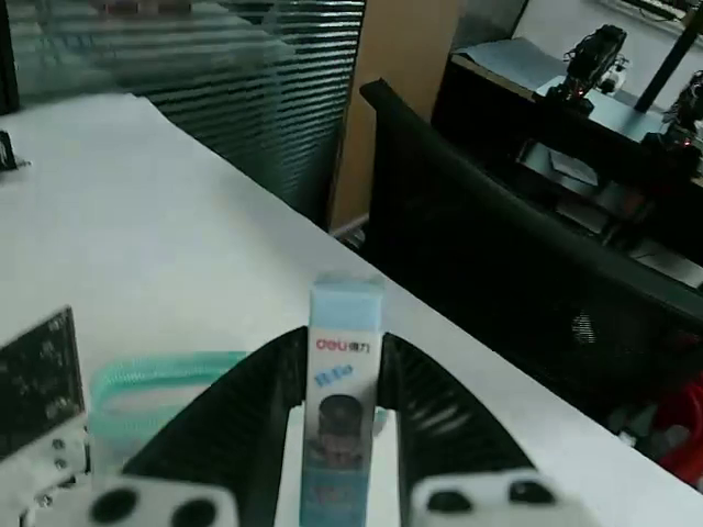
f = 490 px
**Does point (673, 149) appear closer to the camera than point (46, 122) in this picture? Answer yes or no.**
No.

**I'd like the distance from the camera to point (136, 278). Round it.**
Maybe 51cm.

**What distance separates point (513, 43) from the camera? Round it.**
Approximately 176cm.

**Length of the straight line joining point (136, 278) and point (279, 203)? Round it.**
It's about 23cm.

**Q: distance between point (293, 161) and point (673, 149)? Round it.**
My estimate is 87cm.

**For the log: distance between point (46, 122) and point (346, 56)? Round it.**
Close to 72cm.

